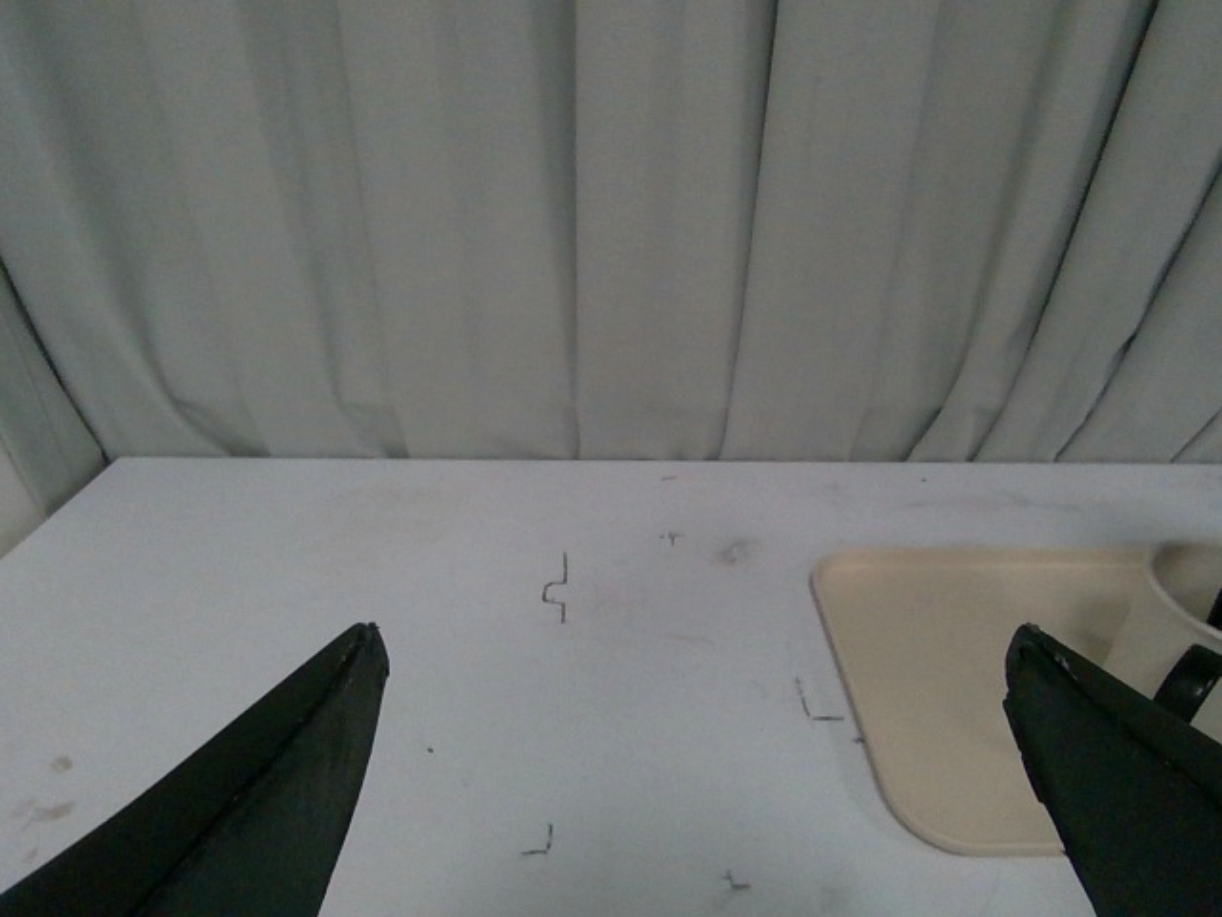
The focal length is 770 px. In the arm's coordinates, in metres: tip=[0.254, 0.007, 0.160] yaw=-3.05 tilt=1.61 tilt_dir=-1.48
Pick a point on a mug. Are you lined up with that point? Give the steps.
Mug: pixel (1196, 581)
Going straight down, the gripper lands: below the image
Error right in the image ≈ 0.310 m
Error up in the image ≈ 0.251 m
Image right, in the arm's axes = (cos(yaw), sin(yaw)) = (cos(-3.05), sin(-3.05)) = (-0.996, -0.091)
Image up, in the arm's axes = (-sin(yaw), cos(yaw)) = (0.091, -0.996)
Move = error right * image right + error up * image up = 0.310 * (-0.996, -0.091) + 0.251 * (0.091, -0.996) = (-0.286, -0.278) m
Goal = tip + move = (0.254, 0.007) + (-0.286, -0.278) = (-0.032, -0.271) m
Length of the move = sqrt((-0.286)^2 + (-0.278)^2) = 0.399 m
Lined up (within 0.02 m)? 0.399 >= 0.02, so no
